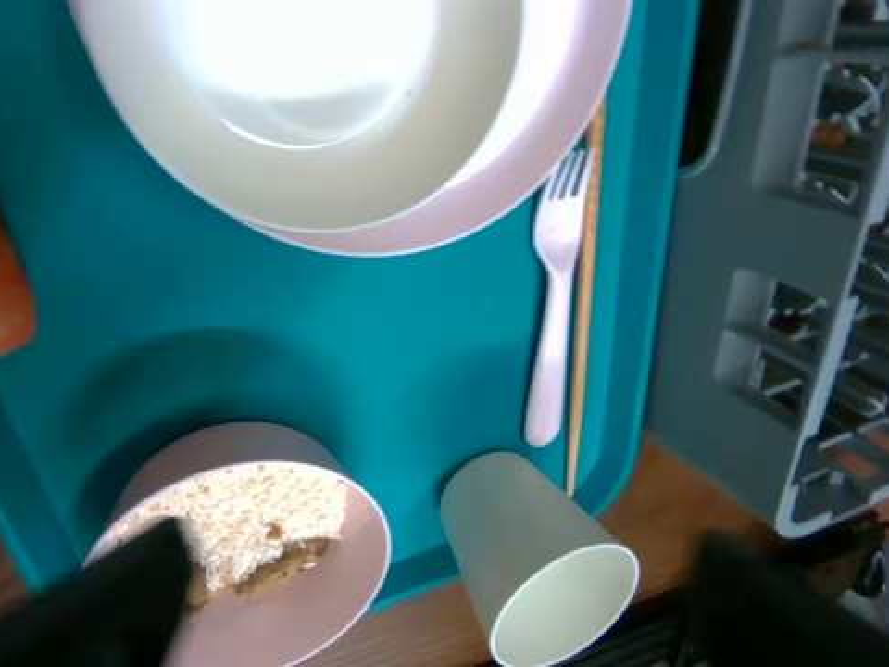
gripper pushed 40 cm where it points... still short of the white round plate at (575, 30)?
No

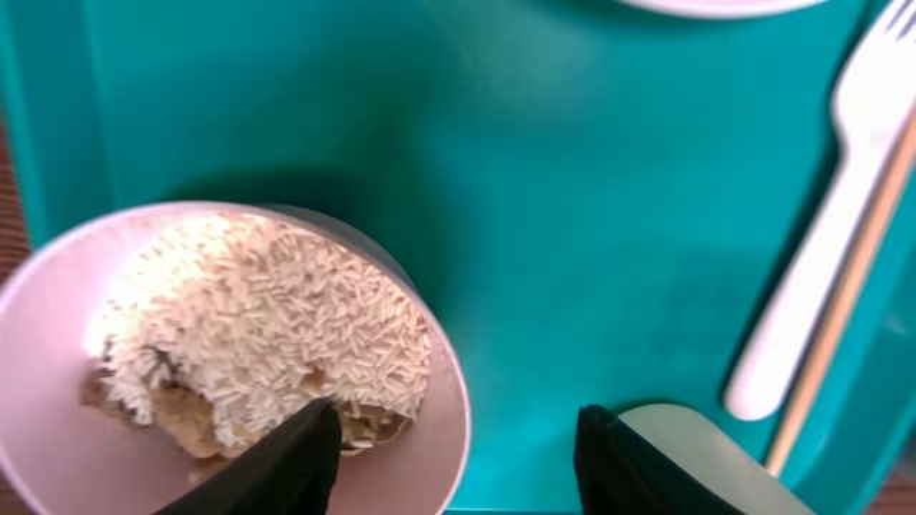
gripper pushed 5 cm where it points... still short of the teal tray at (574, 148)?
Yes

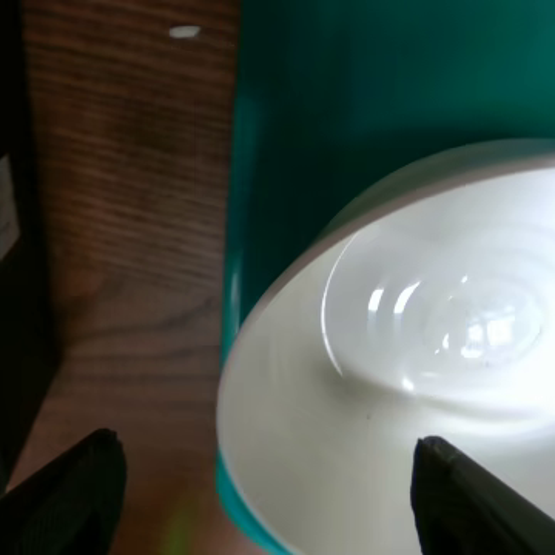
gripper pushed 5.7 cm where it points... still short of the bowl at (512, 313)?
No

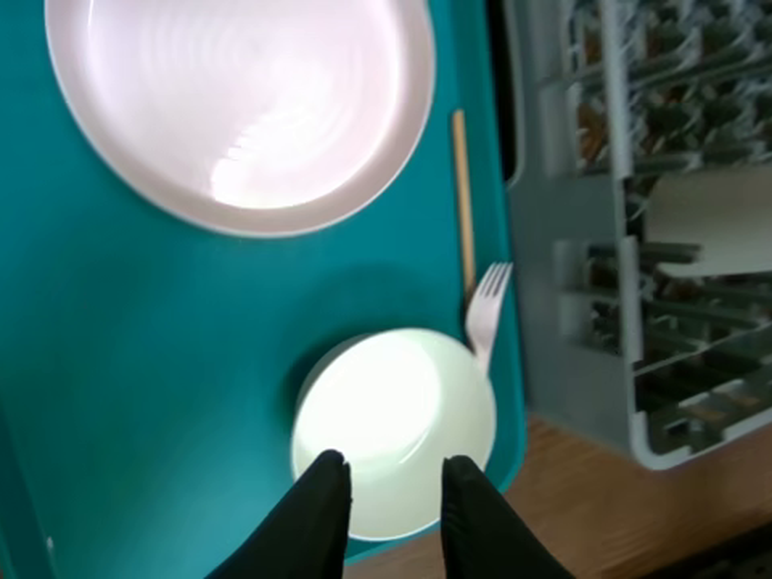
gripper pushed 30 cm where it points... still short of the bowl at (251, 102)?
No

